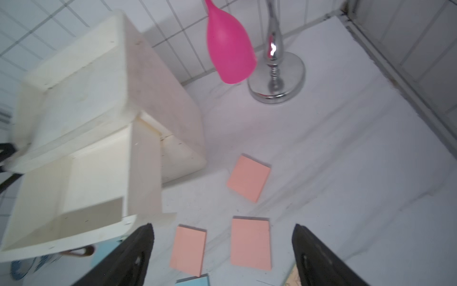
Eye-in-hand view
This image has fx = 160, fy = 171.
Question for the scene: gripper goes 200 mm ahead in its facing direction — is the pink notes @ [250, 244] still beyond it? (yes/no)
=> no
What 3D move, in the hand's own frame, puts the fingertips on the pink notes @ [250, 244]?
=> 5 cm right, 22 cm down and 14 cm forward
